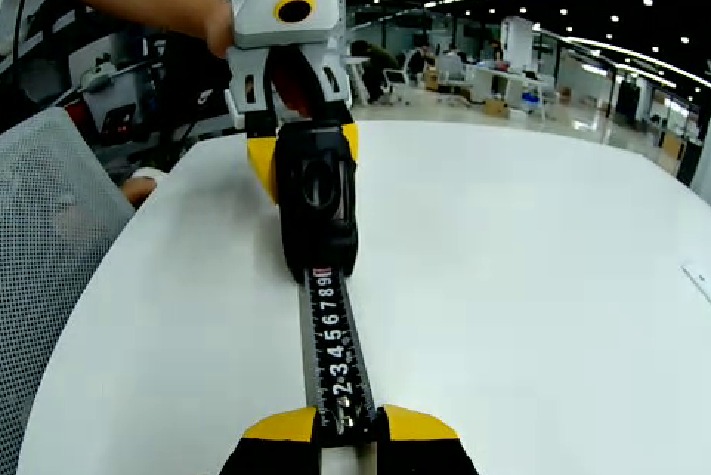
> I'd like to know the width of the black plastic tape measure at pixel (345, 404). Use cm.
2.2 cm
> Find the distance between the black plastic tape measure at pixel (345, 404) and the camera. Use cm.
11.2 cm
